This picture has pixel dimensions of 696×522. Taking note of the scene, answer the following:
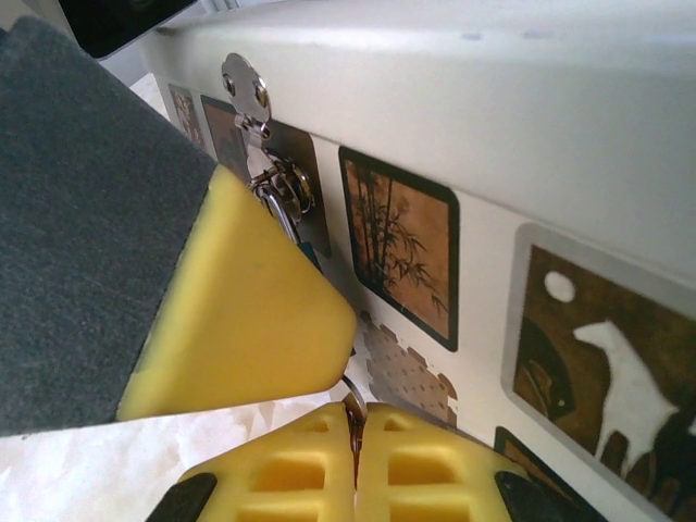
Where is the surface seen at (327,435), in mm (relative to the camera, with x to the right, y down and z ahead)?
(-4, 30, 76)

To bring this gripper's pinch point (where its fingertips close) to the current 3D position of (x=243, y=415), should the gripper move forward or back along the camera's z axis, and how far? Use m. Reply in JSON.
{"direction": "forward", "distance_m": 0.097}

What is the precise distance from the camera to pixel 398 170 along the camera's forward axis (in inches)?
2.46

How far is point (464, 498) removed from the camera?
0.058 meters

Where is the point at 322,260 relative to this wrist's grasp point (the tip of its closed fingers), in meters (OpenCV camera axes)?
(-0.006, -0.036, 0.000)

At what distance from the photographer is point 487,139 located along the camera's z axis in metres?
0.048

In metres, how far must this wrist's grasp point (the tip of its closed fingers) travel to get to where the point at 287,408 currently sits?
0.100

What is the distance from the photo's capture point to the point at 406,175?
2.42 inches

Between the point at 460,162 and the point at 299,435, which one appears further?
the point at 299,435

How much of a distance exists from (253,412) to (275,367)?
13.7cm

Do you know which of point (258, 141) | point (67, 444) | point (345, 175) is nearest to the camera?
point (345, 175)

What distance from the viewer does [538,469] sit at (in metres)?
0.066

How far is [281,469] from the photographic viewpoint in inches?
2.84

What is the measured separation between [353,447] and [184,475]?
2.7 cm

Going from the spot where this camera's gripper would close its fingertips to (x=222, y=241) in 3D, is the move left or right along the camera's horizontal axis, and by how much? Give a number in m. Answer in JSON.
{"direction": "left", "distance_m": 0.017}

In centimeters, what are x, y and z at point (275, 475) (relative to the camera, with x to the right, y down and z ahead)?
(-1.2, 3.6, 7.2)

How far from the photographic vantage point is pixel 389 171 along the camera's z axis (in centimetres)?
6.4

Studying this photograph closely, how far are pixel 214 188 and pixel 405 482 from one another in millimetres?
57

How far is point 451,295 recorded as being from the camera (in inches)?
2.29

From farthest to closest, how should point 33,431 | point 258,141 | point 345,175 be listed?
point 258,141
point 345,175
point 33,431

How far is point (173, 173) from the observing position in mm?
56

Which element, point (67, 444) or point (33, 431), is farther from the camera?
point (67, 444)

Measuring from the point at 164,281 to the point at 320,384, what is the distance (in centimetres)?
3.3

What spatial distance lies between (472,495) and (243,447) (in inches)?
1.48

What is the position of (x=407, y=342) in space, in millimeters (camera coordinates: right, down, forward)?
(11, 14, 76)

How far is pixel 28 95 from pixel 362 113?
0.140ft
